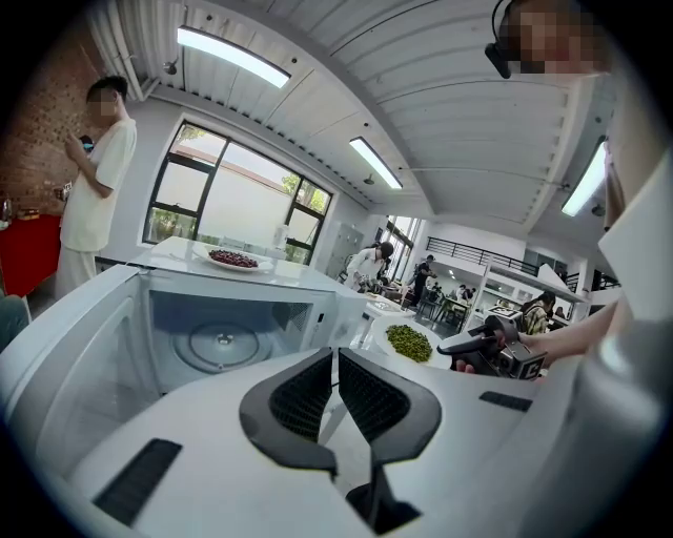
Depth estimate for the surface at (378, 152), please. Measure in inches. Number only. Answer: 86.8
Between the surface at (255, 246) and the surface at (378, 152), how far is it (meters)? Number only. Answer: 2.961
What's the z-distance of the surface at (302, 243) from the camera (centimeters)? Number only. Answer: 396.0
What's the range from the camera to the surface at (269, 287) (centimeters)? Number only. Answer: 25.0
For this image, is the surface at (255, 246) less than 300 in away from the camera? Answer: Yep.
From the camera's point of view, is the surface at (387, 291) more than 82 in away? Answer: Yep.
